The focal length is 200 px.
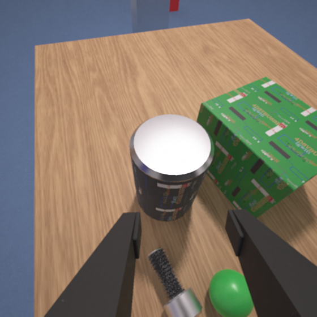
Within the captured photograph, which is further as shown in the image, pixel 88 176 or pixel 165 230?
pixel 88 176

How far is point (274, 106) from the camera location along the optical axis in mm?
223

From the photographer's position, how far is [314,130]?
8.04 inches

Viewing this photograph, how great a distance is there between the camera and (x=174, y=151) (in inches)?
6.48

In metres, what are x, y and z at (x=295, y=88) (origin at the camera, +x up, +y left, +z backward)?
(0.142, -0.276, -0.401)

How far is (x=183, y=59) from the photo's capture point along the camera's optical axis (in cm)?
44.9

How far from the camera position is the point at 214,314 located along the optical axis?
0.192 m

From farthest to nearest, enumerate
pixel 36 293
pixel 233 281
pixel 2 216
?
pixel 2 216 > pixel 36 293 > pixel 233 281

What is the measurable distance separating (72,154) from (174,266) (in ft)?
0.674

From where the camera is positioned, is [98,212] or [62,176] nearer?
[98,212]

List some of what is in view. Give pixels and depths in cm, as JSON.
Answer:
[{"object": "bolt", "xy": [178, 295], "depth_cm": 17.9}, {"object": "box", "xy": [260, 144], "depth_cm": 19.2}, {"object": "can", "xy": [169, 164], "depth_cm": 15.8}, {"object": "ball", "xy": [230, 294], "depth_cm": 17.0}]

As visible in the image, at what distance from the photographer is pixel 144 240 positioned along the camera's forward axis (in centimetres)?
22.9

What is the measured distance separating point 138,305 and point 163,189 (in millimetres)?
123

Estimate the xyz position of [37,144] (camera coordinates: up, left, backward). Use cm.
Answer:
(2.1, 18.4, -30.2)

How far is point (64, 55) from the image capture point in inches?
17.48

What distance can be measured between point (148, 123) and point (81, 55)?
0.369 meters

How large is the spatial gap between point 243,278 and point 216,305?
0.112 feet

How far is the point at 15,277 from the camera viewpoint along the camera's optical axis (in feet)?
3.001
